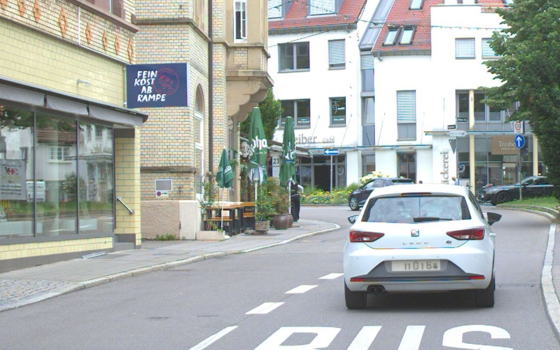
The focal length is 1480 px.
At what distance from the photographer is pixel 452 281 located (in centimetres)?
1598

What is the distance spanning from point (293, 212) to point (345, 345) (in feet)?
101

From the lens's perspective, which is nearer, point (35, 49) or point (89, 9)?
point (35, 49)

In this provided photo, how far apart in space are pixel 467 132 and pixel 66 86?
48.3 metres

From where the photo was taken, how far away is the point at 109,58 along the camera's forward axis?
28.9m

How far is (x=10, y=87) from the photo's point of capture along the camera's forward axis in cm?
2276

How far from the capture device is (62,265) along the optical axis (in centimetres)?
2527

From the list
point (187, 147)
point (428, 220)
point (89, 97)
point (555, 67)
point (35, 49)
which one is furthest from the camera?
point (555, 67)

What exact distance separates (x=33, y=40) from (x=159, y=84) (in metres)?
6.56

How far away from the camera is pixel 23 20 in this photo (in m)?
24.2

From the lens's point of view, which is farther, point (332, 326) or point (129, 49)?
point (129, 49)

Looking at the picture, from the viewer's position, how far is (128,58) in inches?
1202

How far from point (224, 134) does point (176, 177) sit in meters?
4.73

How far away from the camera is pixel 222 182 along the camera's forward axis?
37935 mm

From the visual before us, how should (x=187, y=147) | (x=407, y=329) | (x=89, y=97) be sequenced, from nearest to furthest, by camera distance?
(x=407, y=329) < (x=89, y=97) < (x=187, y=147)

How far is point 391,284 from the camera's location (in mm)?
16095

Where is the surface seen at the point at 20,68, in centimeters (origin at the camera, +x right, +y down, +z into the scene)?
(-413, -168, 2378)

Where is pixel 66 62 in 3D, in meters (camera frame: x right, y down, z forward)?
(-3.76, -1.98, 26.26)

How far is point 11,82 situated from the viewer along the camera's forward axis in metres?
23.1

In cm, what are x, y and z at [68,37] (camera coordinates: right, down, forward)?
(-373, -242, 2638)

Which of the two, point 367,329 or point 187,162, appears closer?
point 367,329

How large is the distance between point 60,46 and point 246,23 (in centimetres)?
1833

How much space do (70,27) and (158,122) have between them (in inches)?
216
